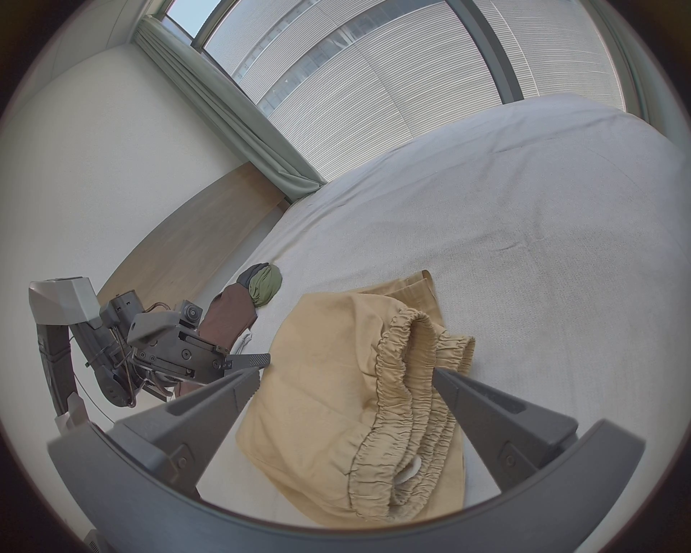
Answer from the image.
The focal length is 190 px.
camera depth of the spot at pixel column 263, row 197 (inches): 46.9
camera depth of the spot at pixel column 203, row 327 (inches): 18.2
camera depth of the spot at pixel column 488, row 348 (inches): 5.0
